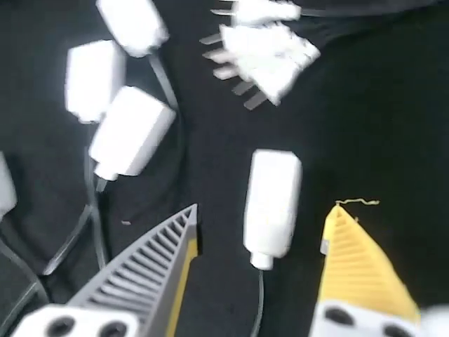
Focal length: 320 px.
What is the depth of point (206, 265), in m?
0.18
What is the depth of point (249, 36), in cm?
21.6
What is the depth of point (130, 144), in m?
0.20
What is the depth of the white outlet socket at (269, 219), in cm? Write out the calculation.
Actual span ≈ 6.4 cm
Edge pixels: (262, 270), (279, 151)
Span in pixels = sqrt((279 - 262)^2 + (270 - 151)^2) = 120 px
Distance from the camera = focal length * actual span / span in pixels = 320 * 6.4 / 120 = 17.1 cm
